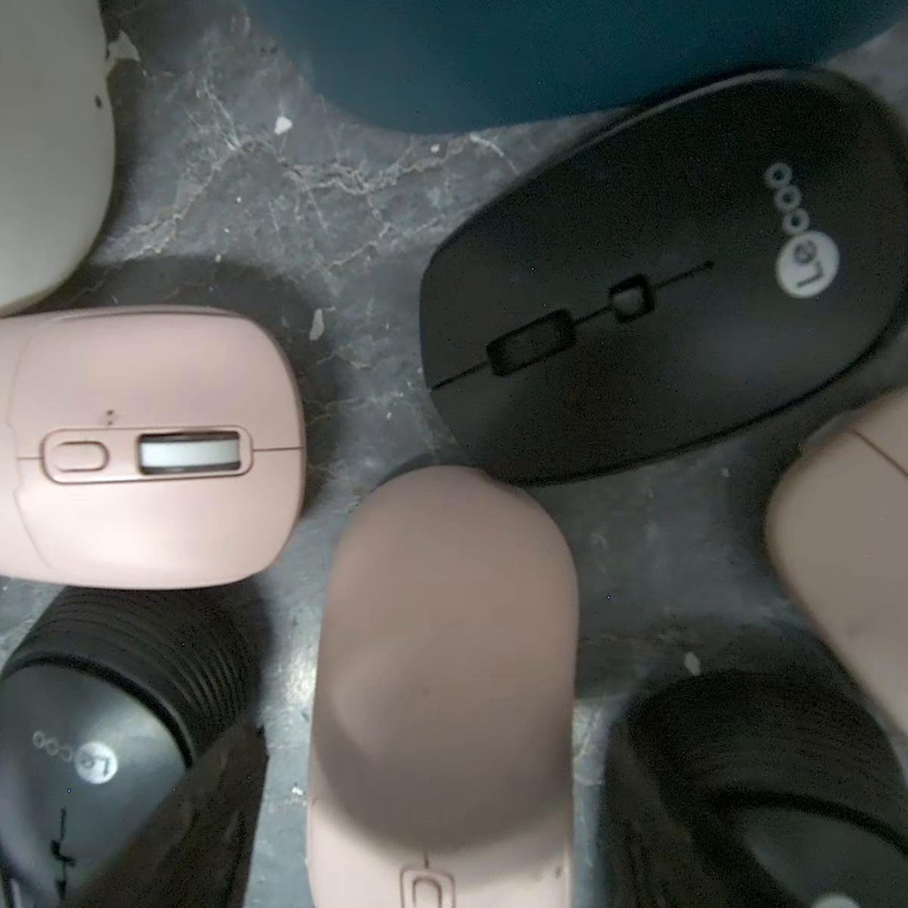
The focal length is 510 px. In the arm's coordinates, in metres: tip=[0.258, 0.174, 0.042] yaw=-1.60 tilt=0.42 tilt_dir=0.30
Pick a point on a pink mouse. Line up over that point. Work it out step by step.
Pink mouse: pixel (448, 668)
Going straight down, the gripper lands at: (442, 744)
Offset right in the image: about 0.001 m
Offset up in the image: about 0.014 m
Image right, in the arm's axes = (cos(yaw), sin(yaw)) = (cos(-1.60), sin(-1.60)) = (-0.029, -1.000)
Image up, in the arm's axes = (-sin(yaw), cos(yaw)) = (1.000, -0.029)
Move = offset right * image right + offset up * image up = 0.001 * (-0.029, -1.000) + 0.014 * (1.000, -0.029) = (0.014, -0.001) m
Goal = tip + move = (0.258, 0.174) + (0.014, -0.001) = (0.272, 0.173) m
Length of the move = sqrt(0.014^2 + (-0.001)^2) = 0.014 m
Lined up to begin with (within 0.02 m)? 0.014 < 0.02, so yes
